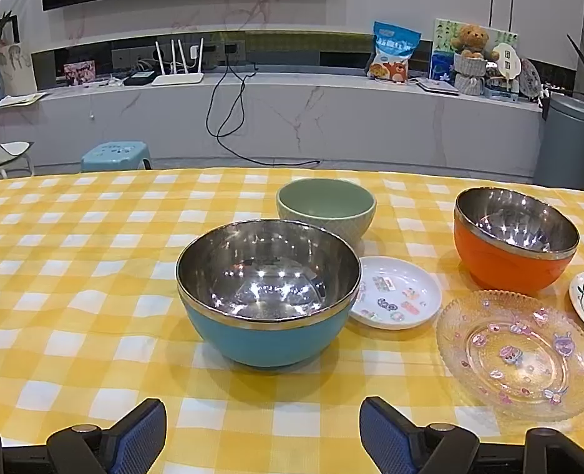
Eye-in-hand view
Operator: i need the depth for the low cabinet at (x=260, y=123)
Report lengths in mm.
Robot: 1671 millimetres.
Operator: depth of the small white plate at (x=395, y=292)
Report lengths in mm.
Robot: 386 millimetres.
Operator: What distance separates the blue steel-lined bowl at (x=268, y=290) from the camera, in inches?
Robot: 13.2 inches.
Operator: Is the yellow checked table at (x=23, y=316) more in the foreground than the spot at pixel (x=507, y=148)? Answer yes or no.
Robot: Yes.
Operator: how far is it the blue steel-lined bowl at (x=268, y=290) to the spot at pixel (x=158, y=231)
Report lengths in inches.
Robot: 7.5 inches.
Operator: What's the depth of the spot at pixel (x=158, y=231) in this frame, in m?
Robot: 0.473 metres.
